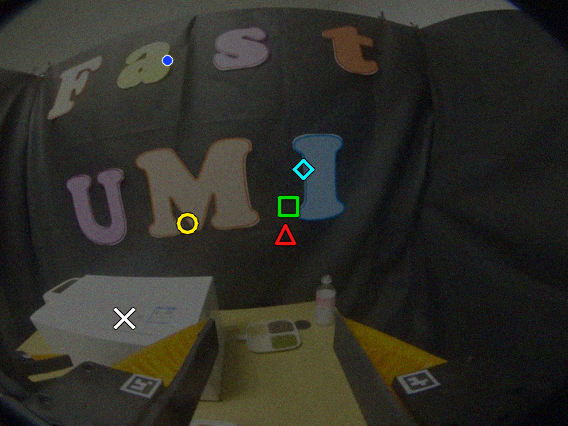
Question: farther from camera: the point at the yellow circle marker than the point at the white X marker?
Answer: Yes

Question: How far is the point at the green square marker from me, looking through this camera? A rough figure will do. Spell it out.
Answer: Seven hundred fifty-five millimetres

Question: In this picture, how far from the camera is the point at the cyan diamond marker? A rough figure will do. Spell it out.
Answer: Seven hundred thirty-four millimetres

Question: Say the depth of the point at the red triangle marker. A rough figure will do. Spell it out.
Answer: Seven hundred seventy-two millimetres

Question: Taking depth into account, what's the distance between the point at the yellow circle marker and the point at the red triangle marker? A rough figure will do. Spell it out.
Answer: Three hundred sixteen millimetres

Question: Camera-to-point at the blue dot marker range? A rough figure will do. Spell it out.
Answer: Six hundred fifteen millimetres

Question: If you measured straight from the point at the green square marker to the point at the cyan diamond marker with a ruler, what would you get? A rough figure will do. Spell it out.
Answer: One hundred thirty-nine millimetres

